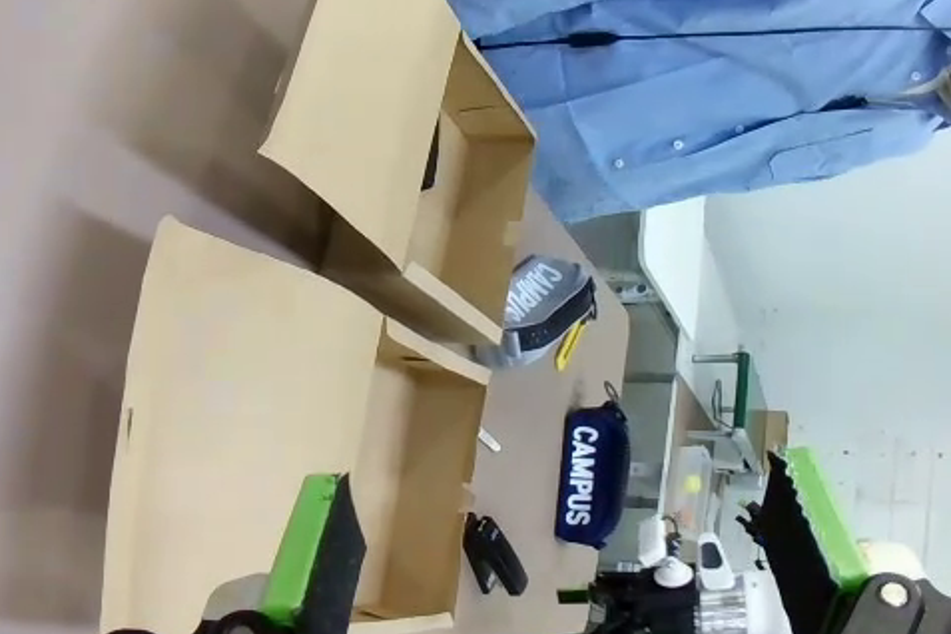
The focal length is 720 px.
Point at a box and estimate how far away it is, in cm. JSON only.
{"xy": [270, 379], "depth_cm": 42.4}
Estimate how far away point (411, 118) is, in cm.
55.6
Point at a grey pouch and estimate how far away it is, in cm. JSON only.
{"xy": [553, 290], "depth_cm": 92.5}
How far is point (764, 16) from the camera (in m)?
0.735
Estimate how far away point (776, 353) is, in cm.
357.4
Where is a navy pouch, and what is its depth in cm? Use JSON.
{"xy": [597, 433], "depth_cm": 109.7}
